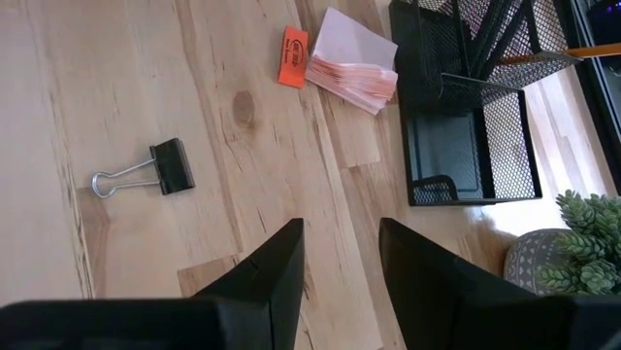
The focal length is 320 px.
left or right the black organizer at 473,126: right
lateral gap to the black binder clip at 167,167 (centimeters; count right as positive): -10.5
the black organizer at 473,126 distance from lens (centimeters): 32.7
